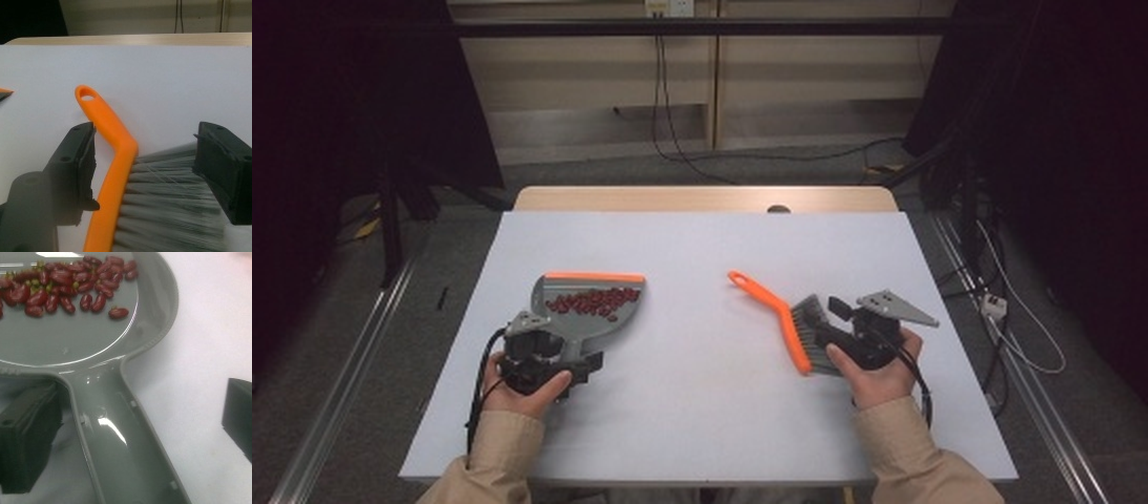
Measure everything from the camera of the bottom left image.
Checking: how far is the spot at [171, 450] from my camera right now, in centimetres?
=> 12.6
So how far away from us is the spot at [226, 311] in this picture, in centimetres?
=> 20.5
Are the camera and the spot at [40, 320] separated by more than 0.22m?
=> no
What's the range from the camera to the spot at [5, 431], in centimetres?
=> 6.3
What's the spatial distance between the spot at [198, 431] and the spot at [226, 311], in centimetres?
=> 12.2
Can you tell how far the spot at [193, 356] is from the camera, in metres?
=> 0.167
